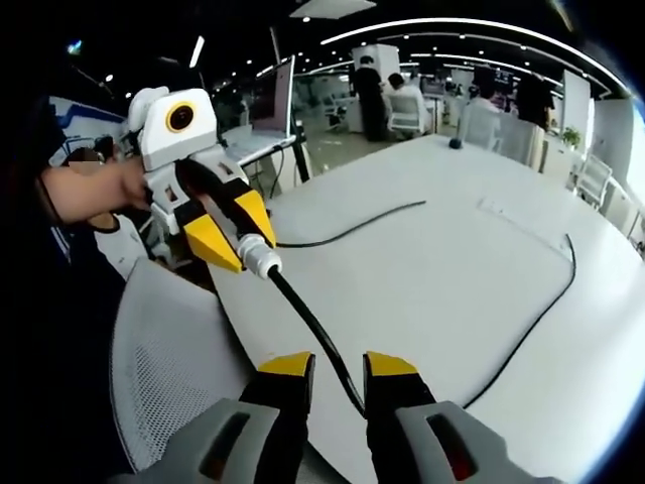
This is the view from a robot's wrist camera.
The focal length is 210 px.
**What's the distance between point column 469, row 210 and point column 245, row 164? Measure in cm. Round it. Answer in JSON.**
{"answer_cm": 56}

**camera to point column 483, row 281 distance pls
Measure in cm. Round it. Answer in JSON.**
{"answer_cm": 29}

**How far is point column 469, row 210 from me, looking through this camera? Measure in cm. Round it. Answer in JSON.**
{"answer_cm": 43}

**depth check: point column 245, row 164 vs point column 501, row 263, which is farther
Answer in JSON.**
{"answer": "point column 245, row 164"}

**Need depth of point column 396, row 224 from the camera. Measure in cm. Round it. Answer in JSON.**
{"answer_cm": 42}

